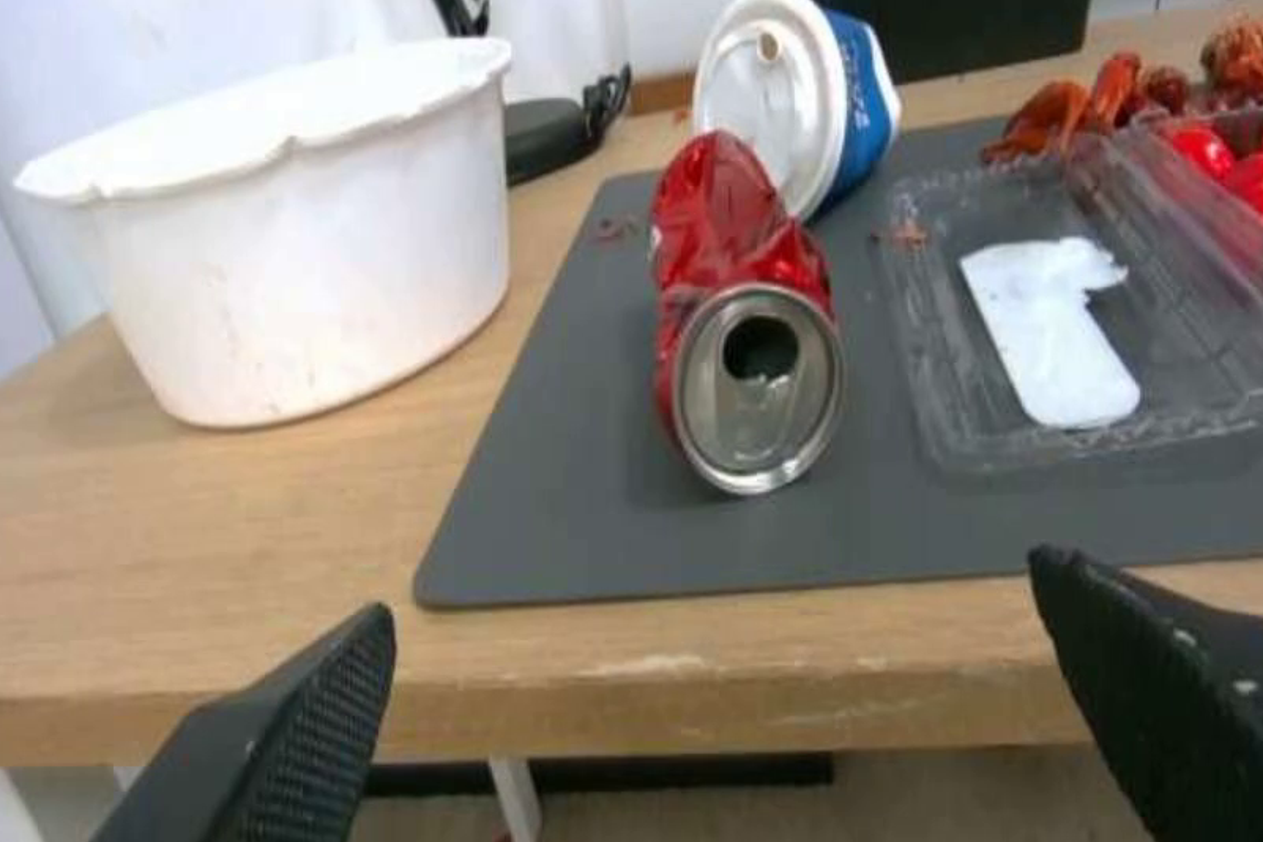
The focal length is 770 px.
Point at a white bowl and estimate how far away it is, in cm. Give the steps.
Pixel: (297, 227)
Opposite edges: (105, 301), (505, 179)
Span in pixels = √((505 - 105)² + (301 - 179)²) = 418 px
Real span ≈ 18.6 cm
Distance from the camera = focal length × real span / span in pixels = 770 × 18.6 / 418 = 34.3 cm
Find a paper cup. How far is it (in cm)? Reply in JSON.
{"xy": [801, 93], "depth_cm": 36.7}
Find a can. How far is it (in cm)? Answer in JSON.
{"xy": [737, 330], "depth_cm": 23.5}
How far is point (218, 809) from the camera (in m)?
0.08
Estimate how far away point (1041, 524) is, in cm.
21.9
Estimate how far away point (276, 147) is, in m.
0.29
